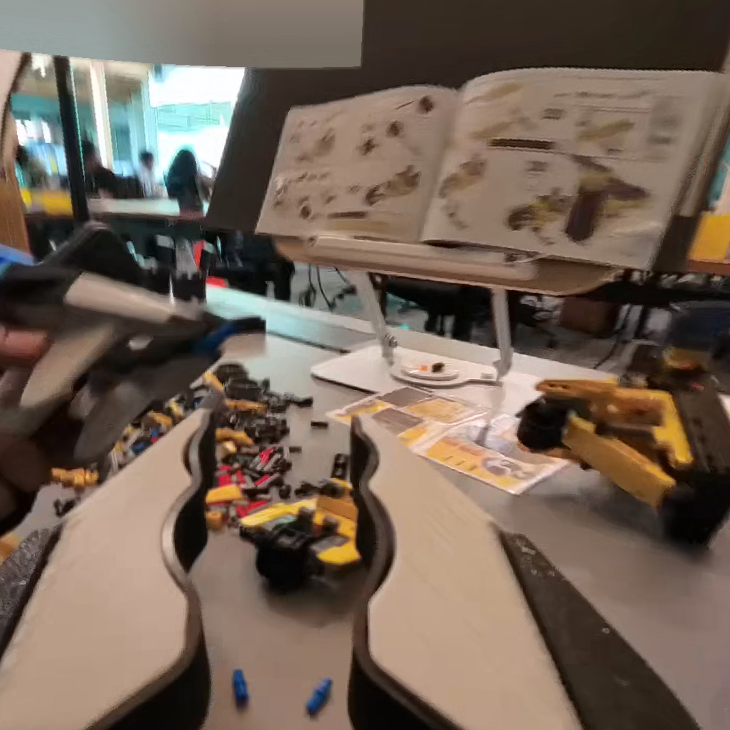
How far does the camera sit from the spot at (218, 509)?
About 32.8 centimetres.
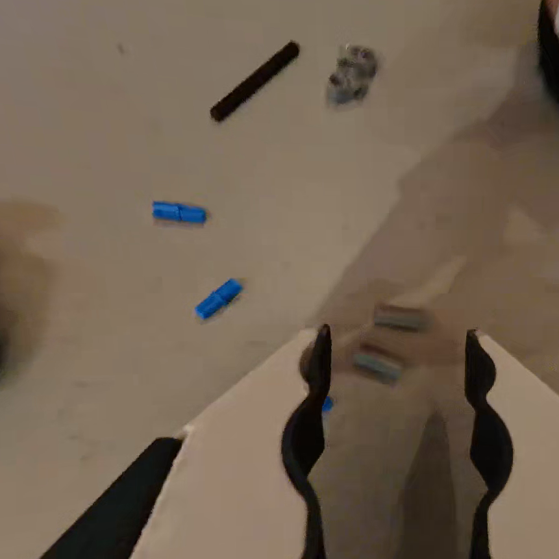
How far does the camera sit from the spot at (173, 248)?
About 19.2 centimetres.
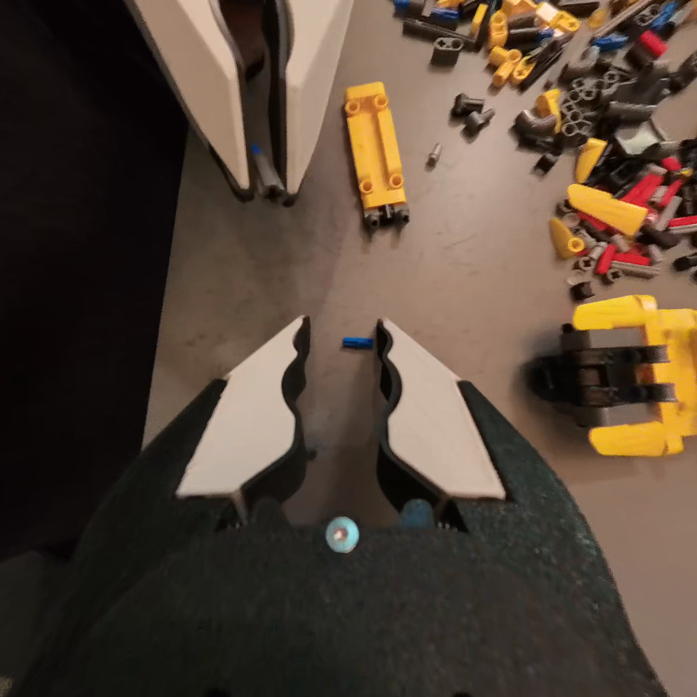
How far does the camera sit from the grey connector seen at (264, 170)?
About 8.1 centimetres.
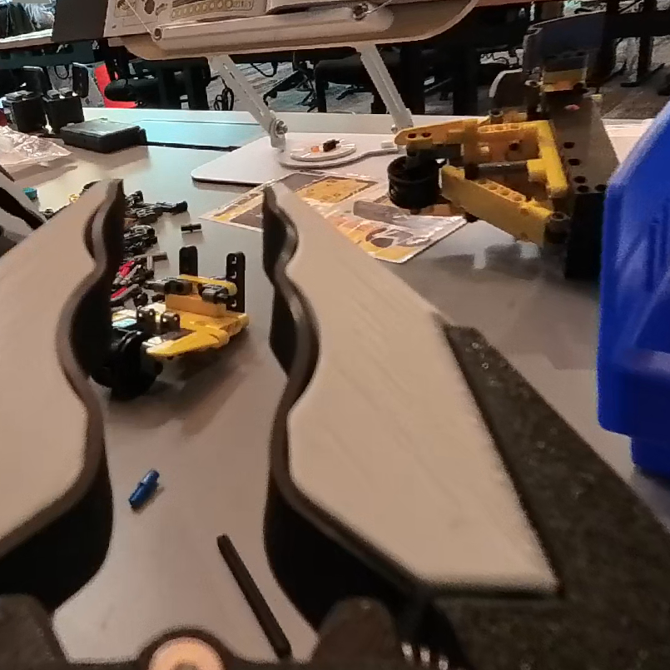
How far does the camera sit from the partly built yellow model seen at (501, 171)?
About 39.1 centimetres.
